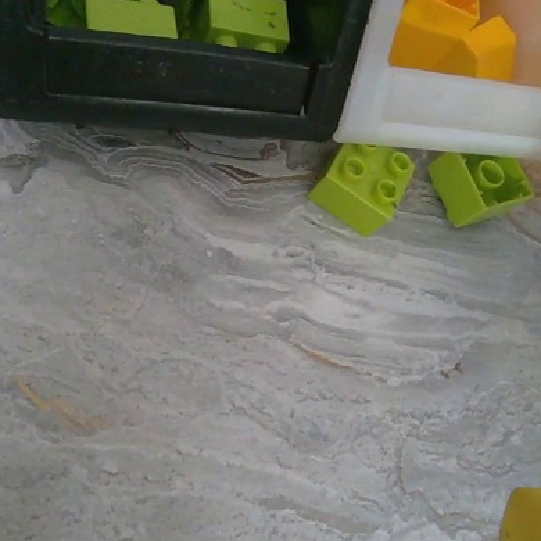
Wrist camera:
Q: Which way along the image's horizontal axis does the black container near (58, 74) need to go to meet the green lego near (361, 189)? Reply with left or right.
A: right
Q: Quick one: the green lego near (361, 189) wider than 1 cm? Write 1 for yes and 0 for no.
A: 1
